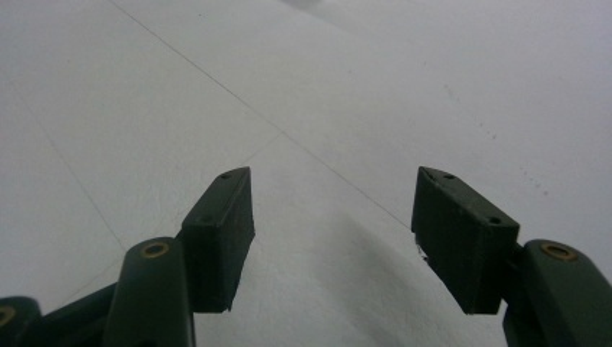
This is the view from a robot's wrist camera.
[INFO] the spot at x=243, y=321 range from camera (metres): 0.120
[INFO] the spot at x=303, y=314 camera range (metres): 0.121
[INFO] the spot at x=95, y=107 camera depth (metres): 0.187
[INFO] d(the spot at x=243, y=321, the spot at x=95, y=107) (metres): 0.156
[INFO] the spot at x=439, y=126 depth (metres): 0.168
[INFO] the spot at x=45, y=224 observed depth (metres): 0.147
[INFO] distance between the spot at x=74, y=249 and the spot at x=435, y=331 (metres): 0.155
